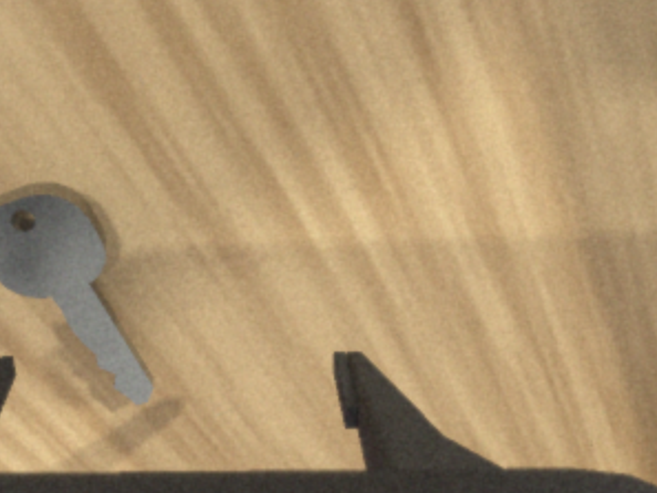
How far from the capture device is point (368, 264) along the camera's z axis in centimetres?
13.6

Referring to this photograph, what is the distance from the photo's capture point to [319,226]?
0.130m

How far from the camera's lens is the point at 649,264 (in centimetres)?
14.7

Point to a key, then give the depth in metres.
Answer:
(60,270), 0.121 metres

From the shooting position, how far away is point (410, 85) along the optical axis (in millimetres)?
118

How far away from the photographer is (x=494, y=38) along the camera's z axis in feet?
0.379

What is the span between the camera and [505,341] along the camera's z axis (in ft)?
0.500

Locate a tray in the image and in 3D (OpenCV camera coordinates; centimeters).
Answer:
(257, 91), at (-1.1, -2.3, 11.4)

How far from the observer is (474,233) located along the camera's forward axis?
136 mm
